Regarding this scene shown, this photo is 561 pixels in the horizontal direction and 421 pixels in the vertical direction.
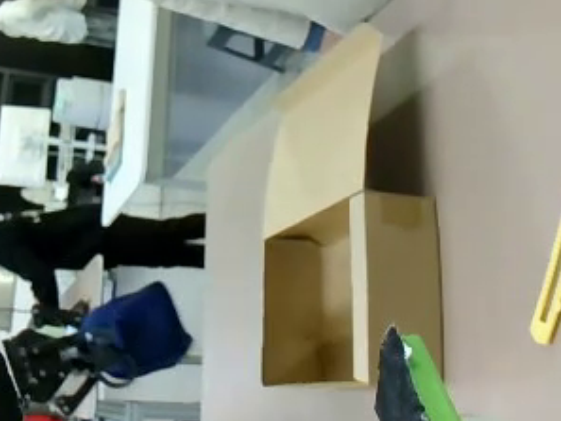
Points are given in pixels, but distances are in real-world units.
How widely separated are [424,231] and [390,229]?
4.1 centimetres

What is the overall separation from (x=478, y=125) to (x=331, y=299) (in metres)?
0.33

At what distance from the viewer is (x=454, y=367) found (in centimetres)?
63.3

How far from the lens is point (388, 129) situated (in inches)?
30.89

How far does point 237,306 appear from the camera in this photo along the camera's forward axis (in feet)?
3.79

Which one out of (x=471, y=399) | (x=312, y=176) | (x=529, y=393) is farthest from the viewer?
(x=312, y=176)

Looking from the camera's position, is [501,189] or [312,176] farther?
[312,176]

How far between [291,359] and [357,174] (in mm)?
282

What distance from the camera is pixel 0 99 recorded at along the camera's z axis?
6014mm

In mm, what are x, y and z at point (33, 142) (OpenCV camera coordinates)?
(-1796, -485, 4788)

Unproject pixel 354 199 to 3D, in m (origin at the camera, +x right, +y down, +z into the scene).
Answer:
(0.071, -0.010, 0.665)

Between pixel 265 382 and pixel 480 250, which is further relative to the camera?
pixel 265 382

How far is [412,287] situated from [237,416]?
553mm

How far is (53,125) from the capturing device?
195.40 inches

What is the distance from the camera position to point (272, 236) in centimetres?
84.6

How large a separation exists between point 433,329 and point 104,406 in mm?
2151

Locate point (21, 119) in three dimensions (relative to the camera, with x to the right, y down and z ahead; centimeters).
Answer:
(-191.2, -66.2, 483.8)

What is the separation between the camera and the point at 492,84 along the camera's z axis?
2.023ft

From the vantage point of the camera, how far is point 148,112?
6.524 feet

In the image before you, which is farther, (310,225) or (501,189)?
(310,225)

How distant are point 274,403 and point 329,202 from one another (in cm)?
39.8

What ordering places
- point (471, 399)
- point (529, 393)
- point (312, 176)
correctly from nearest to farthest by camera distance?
point (529, 393) < point (471, 399) < point (312, 176)

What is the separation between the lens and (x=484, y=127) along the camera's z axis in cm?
62.6
